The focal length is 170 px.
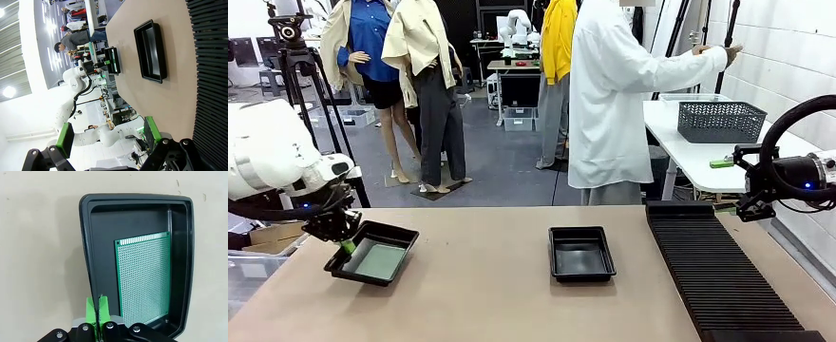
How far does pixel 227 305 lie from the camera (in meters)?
0.31

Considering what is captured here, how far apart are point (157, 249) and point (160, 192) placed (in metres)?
0.08

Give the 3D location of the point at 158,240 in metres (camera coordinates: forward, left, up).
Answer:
(0.181, -0.049, 0.017)

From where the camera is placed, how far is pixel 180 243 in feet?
0.60

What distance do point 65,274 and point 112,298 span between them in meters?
0.06

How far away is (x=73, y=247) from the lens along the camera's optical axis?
19.0 cm

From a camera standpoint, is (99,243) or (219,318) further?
(219,318)

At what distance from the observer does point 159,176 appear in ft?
0.66

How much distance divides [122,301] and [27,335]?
141mm

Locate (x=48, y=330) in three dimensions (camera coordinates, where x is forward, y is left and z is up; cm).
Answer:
(20.1, 8.6, -9.9)

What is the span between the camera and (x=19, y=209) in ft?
0.53

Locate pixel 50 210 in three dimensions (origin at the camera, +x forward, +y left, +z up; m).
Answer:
(0.173, 0.069, 0.050)

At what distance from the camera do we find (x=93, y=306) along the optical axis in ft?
0.43

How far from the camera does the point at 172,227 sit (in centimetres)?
18.4

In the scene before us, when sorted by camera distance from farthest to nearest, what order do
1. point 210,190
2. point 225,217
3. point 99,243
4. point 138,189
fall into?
1. point 225,217
2. point 210,190
3. point 138,189
4. point 99,243

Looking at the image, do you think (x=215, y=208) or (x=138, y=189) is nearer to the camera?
(x=138, y=189)

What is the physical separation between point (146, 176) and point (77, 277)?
15.2 cm

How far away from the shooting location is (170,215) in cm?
18.2

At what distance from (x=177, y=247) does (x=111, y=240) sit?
0.08 meters

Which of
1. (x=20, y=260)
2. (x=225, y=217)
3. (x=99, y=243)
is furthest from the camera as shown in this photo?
(x=225, y=217)

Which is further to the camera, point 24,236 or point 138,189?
point 138,189

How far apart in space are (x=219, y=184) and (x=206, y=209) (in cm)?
6.0

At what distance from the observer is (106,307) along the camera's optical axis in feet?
0.42
